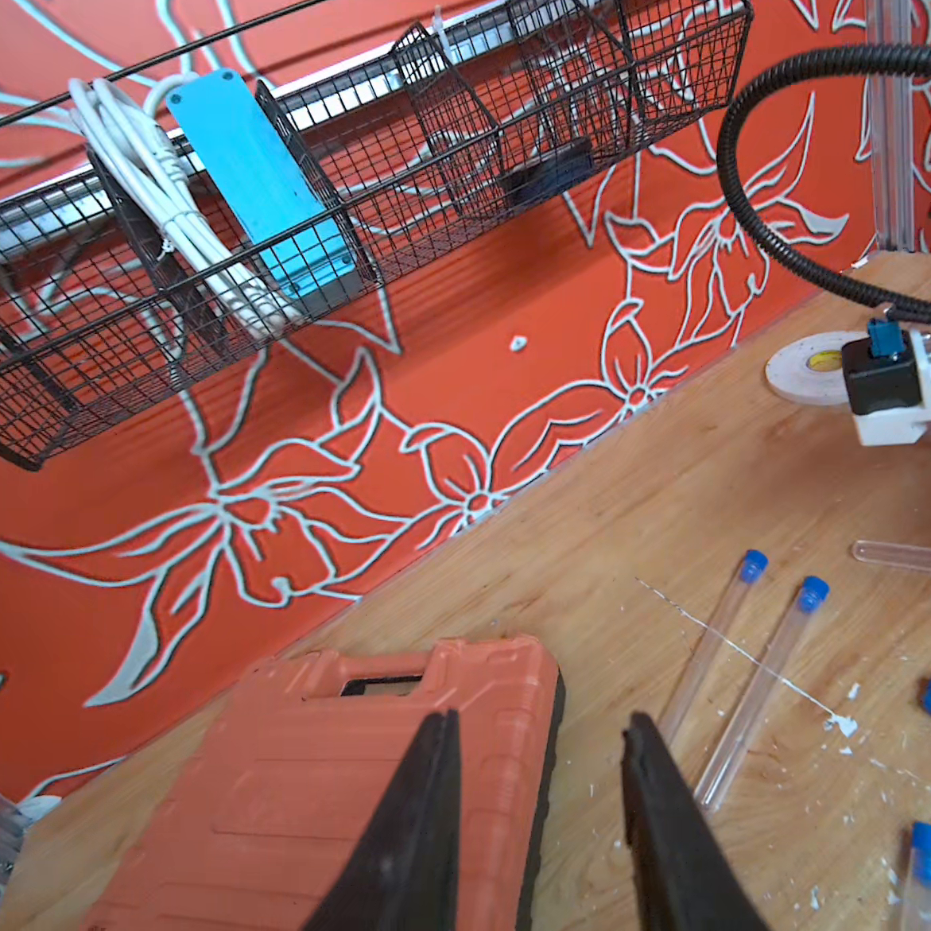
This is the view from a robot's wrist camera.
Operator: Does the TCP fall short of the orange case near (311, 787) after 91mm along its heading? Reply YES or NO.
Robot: YES
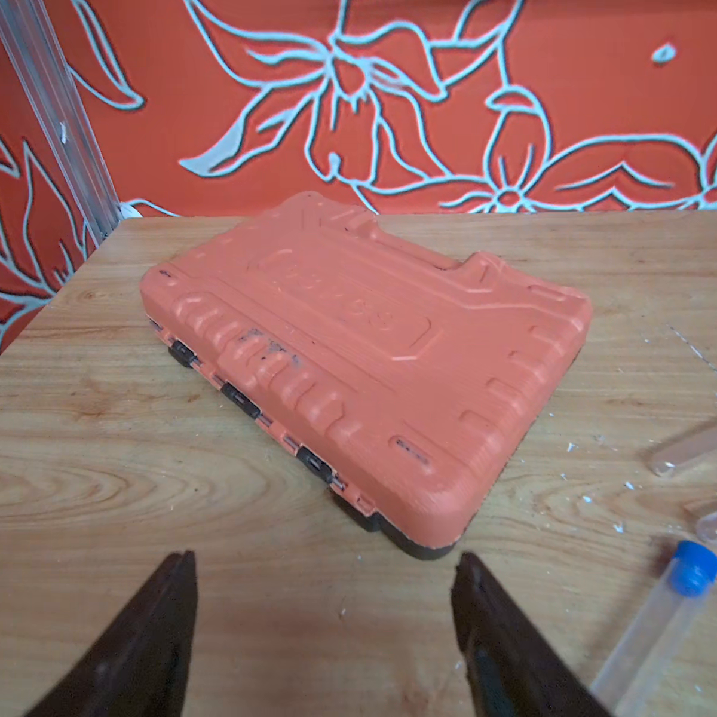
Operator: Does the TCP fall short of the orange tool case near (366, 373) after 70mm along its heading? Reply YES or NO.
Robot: YES
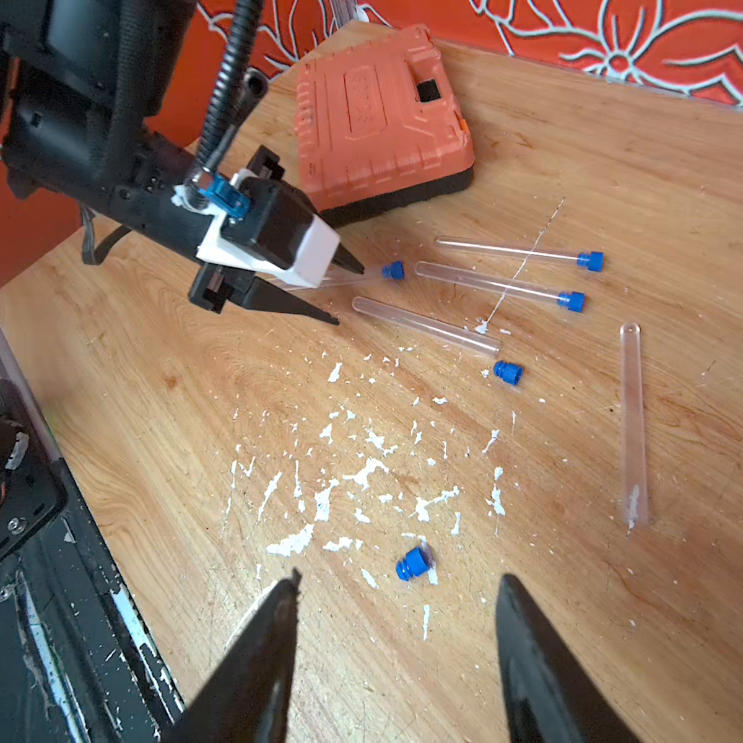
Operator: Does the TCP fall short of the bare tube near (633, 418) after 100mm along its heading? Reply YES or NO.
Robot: YES
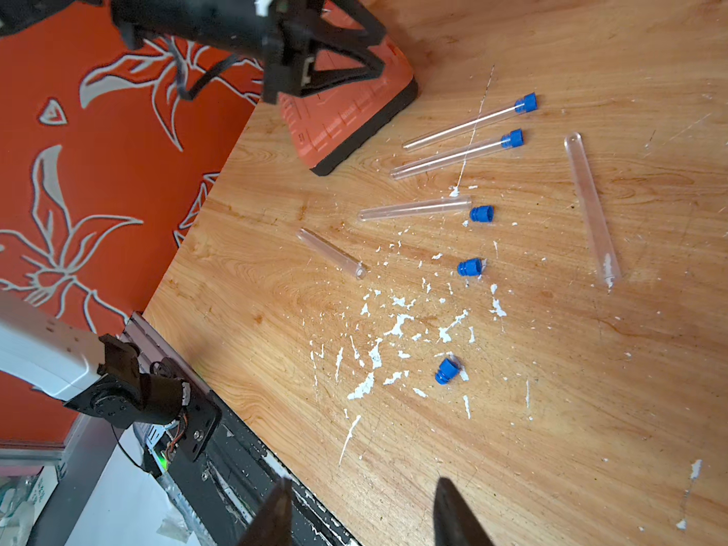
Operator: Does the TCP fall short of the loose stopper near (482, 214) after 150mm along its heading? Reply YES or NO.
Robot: YES
